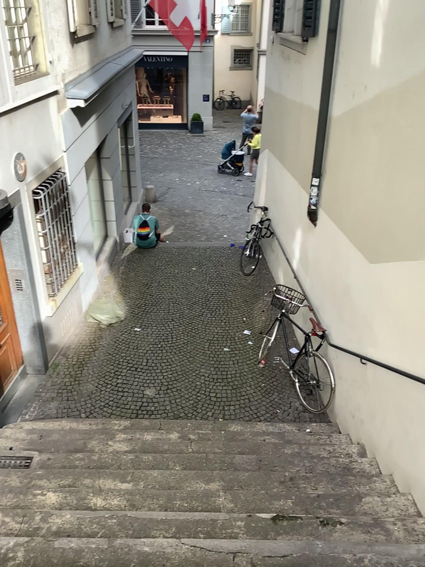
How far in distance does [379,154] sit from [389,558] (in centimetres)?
289

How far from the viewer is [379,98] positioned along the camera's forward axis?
397 centimetres

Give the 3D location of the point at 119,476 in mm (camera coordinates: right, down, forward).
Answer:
(-690, 1429, 3701)

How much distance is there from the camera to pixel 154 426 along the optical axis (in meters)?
4.85

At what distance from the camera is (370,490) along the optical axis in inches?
141

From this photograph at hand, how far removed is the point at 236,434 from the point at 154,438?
778 mm

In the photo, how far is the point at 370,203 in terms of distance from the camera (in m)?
4.24

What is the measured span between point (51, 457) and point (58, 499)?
79cm

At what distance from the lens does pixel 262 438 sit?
4.60 metres

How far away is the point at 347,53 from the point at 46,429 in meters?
4.50

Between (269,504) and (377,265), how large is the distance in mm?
2101

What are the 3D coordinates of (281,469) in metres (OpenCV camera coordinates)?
(0.54, 1.46, 3.94)

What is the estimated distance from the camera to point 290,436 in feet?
15.3

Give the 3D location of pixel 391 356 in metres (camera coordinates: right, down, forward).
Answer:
(1.43, 0.58, 3.99)

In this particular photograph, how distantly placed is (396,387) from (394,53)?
253 cm

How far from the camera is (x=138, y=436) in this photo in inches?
180

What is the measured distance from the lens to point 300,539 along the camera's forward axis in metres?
2.85

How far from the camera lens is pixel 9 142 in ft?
15.4
